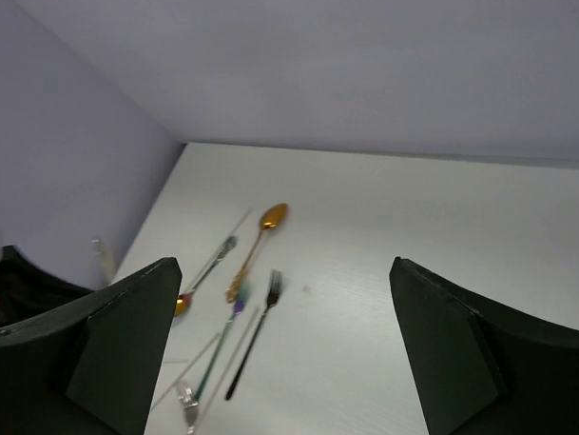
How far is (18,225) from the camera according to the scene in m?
0.709

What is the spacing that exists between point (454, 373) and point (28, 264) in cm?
42.9

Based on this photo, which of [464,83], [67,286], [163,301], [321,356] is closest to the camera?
[163,301]

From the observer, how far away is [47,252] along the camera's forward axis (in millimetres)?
757

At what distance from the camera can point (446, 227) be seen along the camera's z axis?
53.4 centimetres

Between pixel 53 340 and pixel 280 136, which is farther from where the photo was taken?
pixel 280 136

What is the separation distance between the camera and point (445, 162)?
1.907 ft

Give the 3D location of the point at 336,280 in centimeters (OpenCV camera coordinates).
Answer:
(7.1, 9.6, 57.8)

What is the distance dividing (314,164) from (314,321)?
29.4cm

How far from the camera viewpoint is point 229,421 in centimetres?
55.3

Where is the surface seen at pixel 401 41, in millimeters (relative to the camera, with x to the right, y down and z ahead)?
(133, -209, 441)

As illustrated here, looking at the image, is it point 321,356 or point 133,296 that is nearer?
point 133,296

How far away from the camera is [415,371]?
0.121 metres

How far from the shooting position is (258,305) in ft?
2.045

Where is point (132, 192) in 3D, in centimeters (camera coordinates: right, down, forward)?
(-37.8, -6.0, 89.4)

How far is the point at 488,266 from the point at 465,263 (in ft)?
0.090

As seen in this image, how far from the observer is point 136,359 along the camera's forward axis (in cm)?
10.8

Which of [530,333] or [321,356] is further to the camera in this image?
[321,356]

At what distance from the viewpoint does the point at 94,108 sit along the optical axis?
2.607ft

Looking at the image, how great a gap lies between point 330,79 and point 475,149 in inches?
9.56

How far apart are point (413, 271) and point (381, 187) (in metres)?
0.508

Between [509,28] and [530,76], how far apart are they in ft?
0.233

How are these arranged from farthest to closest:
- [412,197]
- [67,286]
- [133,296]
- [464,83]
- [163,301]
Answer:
[412,197] > [464,83] > [67,286] > [163,301] > [133,296]
